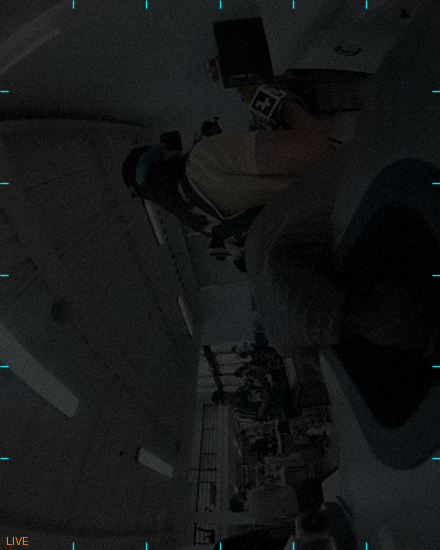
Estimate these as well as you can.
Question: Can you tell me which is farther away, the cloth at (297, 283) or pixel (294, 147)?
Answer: pixel (294, 147)

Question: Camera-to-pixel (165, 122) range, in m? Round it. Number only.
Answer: 3.9

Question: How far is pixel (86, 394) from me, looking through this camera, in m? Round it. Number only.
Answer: 1.8

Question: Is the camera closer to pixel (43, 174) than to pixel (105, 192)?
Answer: yes

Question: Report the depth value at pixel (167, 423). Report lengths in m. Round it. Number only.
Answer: 3.1

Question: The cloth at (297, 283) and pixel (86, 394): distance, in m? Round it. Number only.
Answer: 2.5

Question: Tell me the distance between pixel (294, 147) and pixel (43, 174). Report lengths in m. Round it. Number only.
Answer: 2.4

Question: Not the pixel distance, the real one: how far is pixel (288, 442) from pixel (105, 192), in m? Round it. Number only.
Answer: 5.2

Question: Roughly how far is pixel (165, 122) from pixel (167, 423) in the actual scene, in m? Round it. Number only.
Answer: 5.5

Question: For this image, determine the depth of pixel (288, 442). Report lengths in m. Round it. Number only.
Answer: 3.3

